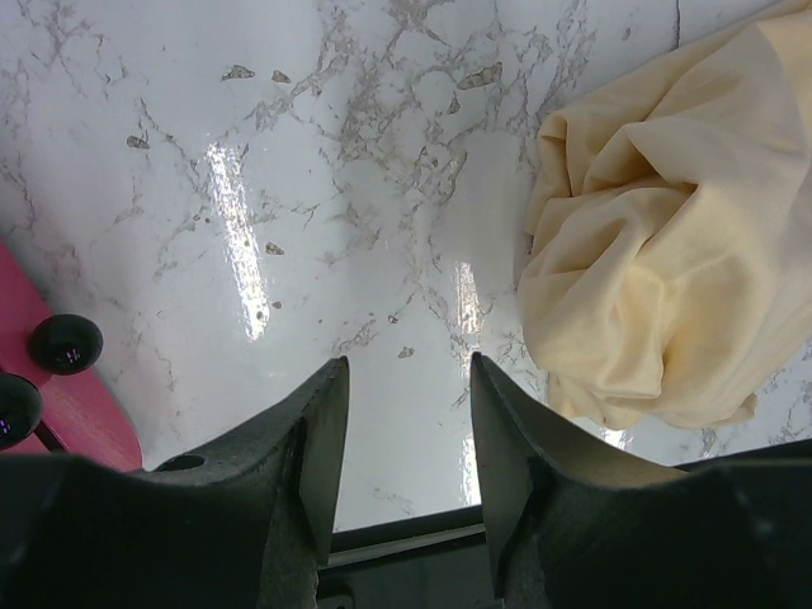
Which direction in the camera image, left or right, would you advise sending the gripper so it ends up farther from the black knob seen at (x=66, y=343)?
(A) right
(B) left
(A) right
If the black knob were pushed farther away from the gripper in the camera view, which side of the gripper would it end up on, left or right?
(A) right
(B) left
(B) left
